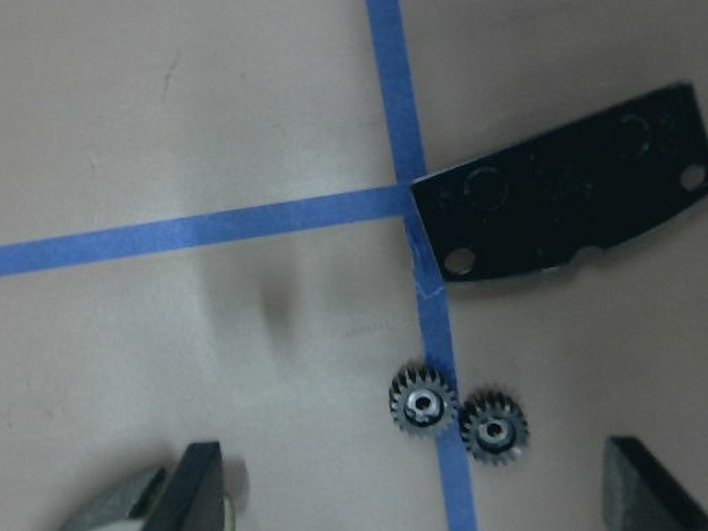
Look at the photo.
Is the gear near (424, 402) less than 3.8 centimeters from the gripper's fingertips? Nope
